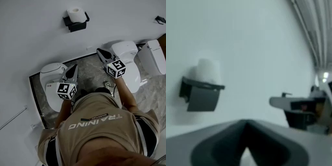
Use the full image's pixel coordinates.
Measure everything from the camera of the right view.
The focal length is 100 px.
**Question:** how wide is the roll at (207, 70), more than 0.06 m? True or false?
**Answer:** True

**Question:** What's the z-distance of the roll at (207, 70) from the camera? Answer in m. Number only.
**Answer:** 0.382

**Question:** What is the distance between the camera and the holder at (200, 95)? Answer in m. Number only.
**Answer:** 0.360

